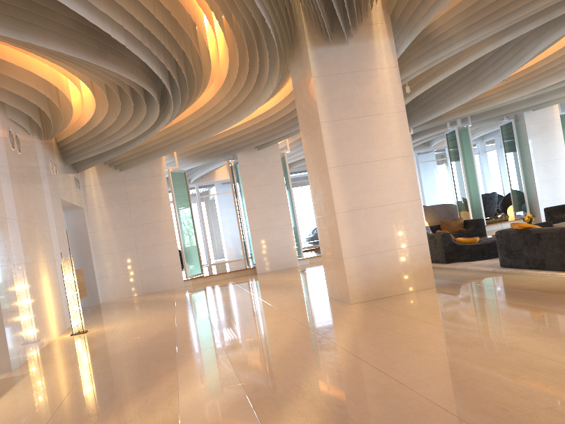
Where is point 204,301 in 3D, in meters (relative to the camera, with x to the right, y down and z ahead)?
(-1.54, 1.78, 12.32)

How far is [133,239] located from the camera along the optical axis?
17521mm

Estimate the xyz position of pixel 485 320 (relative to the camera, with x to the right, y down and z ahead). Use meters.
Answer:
(1.90, 1.02, 5.73)

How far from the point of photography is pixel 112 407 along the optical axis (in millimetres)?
4885

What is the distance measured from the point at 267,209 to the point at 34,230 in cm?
853

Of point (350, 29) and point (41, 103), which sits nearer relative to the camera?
point (350, 29)

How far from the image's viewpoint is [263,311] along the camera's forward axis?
30.3ft

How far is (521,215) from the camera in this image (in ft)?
66.3

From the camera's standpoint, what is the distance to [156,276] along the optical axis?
1758 centimetres

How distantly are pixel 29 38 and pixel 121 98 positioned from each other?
560cm

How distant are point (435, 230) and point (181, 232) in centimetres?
715

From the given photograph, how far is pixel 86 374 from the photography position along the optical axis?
6.55 m

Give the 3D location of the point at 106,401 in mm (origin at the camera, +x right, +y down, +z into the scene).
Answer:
(-1457, 1574, 5116)

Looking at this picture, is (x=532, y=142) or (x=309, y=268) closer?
(x=309, y=268)

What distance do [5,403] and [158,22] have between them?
15.4 ft

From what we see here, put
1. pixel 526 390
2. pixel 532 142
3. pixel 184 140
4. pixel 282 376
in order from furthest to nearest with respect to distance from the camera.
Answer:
pixel 532 142 → pixel 184 140 → pixel 282 376 → pixel 526 390

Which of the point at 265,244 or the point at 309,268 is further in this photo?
the point at 265,244

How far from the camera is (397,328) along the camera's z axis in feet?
20.0

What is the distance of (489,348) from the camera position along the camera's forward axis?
15.3ft

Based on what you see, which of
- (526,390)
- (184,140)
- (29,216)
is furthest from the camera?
(184,140)

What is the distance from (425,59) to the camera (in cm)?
1054

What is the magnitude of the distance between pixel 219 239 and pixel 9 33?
1926cm

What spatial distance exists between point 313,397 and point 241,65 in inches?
300
